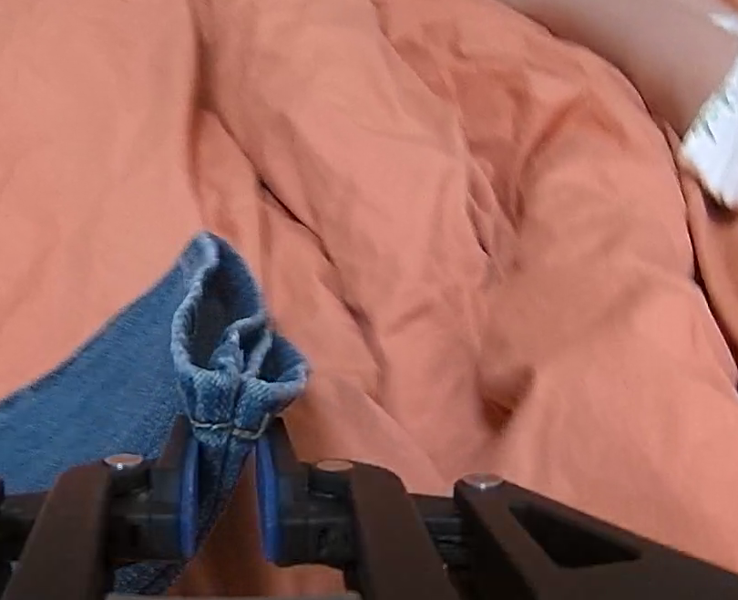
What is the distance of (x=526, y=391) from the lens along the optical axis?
22.1 cm

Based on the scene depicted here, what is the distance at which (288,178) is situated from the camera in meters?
0.392

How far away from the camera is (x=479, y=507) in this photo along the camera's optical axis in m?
0.087

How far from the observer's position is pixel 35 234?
1.260ft

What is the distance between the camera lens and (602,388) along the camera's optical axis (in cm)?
20.5

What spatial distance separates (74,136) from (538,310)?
0.342 meters

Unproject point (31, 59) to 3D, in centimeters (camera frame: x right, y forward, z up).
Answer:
(-26.9, 48.2, 19.8)

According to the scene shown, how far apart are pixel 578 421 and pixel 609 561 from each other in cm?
13.4

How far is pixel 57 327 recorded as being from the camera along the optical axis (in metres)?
0.339

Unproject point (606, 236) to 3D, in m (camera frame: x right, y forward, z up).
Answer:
(0.105, 0.285, 0.026)

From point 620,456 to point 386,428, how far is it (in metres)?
0.117

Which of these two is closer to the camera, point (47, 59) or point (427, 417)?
point (427, 417)

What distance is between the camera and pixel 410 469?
27.4 cm

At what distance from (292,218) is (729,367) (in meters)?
0.257

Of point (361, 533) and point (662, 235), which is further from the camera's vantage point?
point (662, 235)

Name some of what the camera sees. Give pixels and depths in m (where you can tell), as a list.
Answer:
- rumpled orange duvet [424, 219]: 0.333 m
- pants [232, 365]

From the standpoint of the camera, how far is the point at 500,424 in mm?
289
